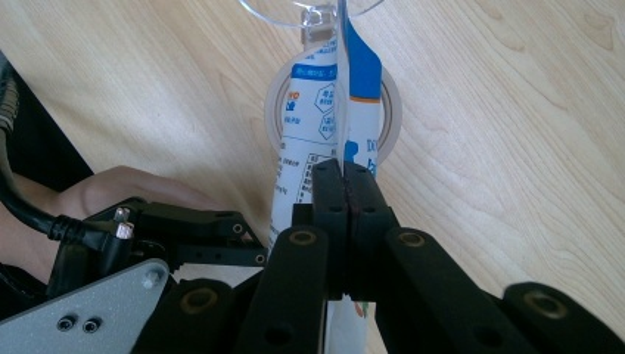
Looking through the camera, pixel 72,171 is about 286 mm away.
The distance between the camera and pixel 609,161 comes out to 277 mm.
The picture puts pixel 417,158 at a depth of 276 mm.
From where the picture was taken, pixel 126,21 is about 272 mm away.
In the real scene, pixel 149,114 and pixel 126,21 are separated by 82 mm, point to point.
The picture puts pixel 149,114 at a depth of 275 mm.
Going straight from pixel 72,171 to pixel 609,161 covers 474 mm.
The actual distance between pixel 417,158 and pixel 243,67 is close to 169 mm.
